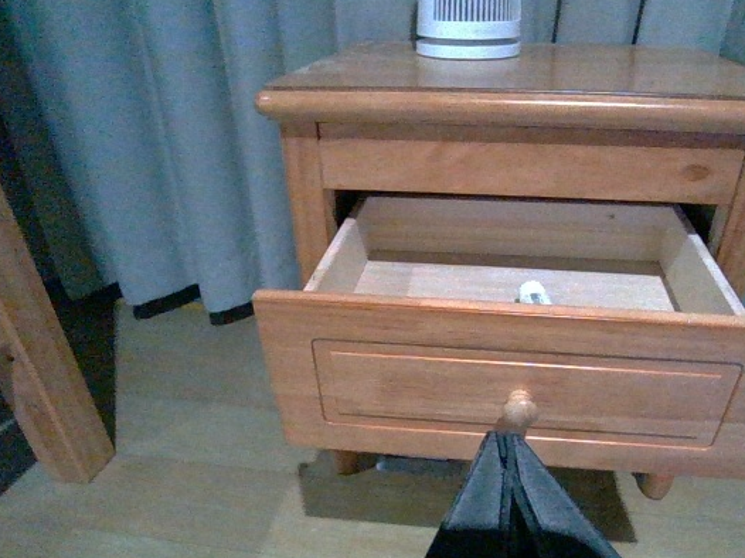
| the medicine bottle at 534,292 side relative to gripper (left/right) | Right |
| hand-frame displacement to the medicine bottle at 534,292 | 0.07 meters to the right, 0.16 meters down, 0.40 meters forward |
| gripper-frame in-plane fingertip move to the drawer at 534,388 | 0.05 meters to the right, 0.16 meters down |
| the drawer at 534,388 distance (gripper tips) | 0.30 meters |
